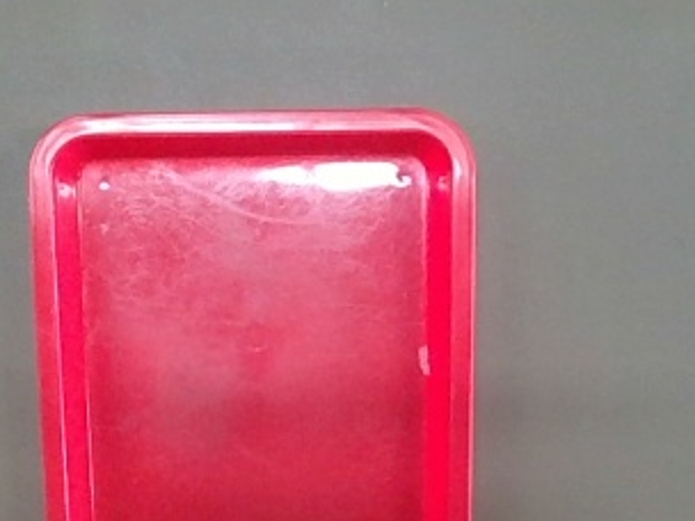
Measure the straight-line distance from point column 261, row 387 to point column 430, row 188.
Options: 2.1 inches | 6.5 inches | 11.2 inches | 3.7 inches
6.5 inches
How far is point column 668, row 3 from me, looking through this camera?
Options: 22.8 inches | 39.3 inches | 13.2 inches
22.8 inches
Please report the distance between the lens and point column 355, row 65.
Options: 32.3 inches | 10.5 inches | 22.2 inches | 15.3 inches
22.2 inches
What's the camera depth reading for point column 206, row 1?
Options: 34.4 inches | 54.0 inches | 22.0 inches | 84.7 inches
22.0 inches
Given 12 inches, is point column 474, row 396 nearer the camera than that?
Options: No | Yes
No
